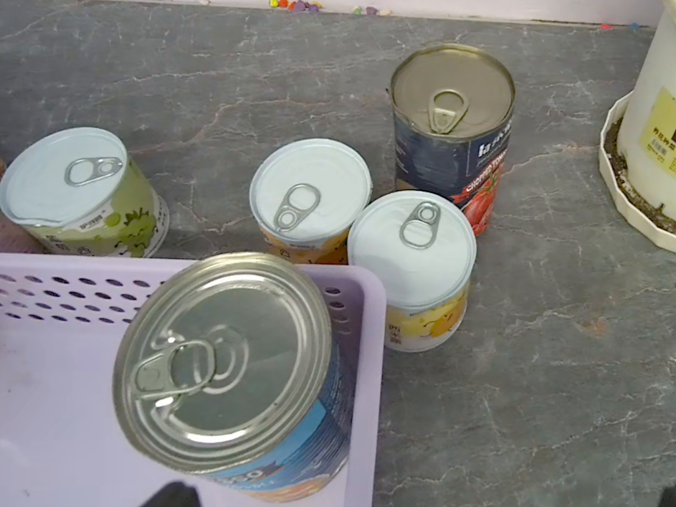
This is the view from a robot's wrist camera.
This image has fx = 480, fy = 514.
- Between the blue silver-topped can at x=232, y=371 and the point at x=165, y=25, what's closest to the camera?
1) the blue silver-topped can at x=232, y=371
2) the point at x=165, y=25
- 1
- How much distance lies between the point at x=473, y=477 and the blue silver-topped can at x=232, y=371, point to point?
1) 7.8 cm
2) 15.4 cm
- 2
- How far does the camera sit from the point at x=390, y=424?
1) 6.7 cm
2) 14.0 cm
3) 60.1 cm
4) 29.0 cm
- 4
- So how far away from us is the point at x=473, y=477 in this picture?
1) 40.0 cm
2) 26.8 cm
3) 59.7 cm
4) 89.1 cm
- 2
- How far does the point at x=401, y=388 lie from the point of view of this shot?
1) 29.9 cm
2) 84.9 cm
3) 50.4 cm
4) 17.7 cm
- 1
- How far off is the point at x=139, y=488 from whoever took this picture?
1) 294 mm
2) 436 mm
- 1
